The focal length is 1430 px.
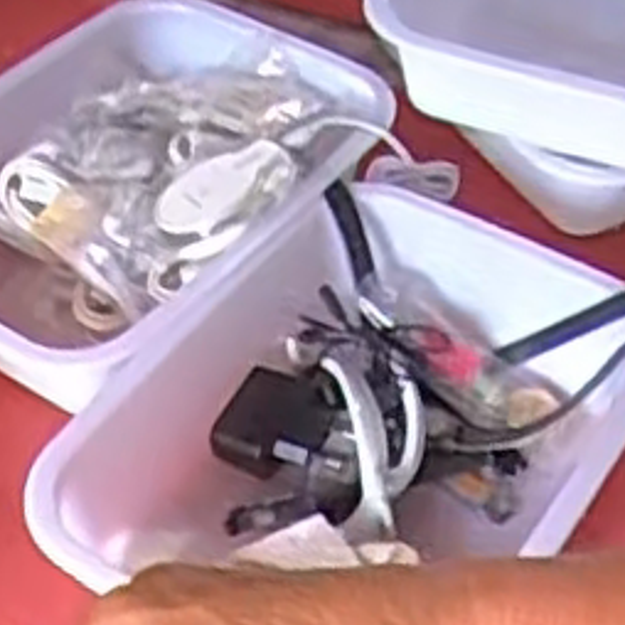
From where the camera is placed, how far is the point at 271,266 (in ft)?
2.488

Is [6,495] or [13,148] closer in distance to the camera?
[6,495]

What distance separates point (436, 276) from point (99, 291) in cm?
18.4

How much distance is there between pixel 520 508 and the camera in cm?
72.1

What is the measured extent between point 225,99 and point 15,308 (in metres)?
0.173

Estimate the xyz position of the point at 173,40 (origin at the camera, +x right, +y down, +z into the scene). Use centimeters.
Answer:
(-8.9, -17.4, 90.3)

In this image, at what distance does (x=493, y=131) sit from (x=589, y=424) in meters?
0.173

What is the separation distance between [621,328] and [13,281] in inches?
13.30

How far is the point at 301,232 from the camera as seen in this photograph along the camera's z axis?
2.502ft

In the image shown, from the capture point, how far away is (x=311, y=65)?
2.813 feet

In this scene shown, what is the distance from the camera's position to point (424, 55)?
0.745 m

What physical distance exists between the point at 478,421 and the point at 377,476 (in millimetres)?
87

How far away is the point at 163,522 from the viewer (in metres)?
0.707

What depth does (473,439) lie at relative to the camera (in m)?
0.742

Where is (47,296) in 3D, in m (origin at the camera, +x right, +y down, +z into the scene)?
(-0.150, -0.009, 0.803)

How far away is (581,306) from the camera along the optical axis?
0.744 metres

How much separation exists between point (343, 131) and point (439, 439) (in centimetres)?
18.4

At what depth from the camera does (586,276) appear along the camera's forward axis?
29.04 inches

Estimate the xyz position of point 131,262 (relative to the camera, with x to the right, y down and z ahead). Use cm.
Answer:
(-9.9, -2.8, 77.9)

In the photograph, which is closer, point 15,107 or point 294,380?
point 294,380
